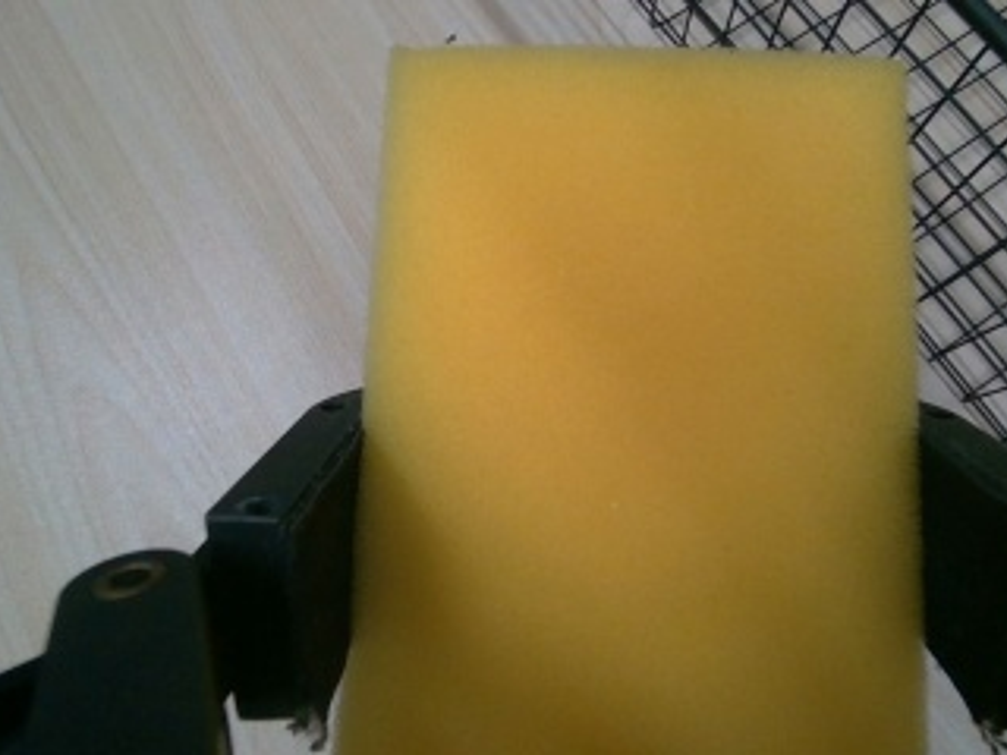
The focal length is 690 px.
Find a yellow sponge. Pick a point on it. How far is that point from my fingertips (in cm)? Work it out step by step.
Where the fingertips would meet: pixel (610, 417), depth ≈ 11.2 cm
Yellow sponge: pixel (643, 410), depth ≈ 7.9 cm
Forward = object depth - fingertip depth = 7.9 - 11.2 = -3.3 cm
Right of the fingertips ≈ 0.1 cm
Down from the fingertips ≈ -0.3 cm
Straight-line distance = √(forward² + right² + down²) = √((-3.3)² + 0.1² + (-0.3)²) = 3.3 cm
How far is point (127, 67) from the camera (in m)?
0.198
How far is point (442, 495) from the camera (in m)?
0.078
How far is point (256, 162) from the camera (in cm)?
19.0
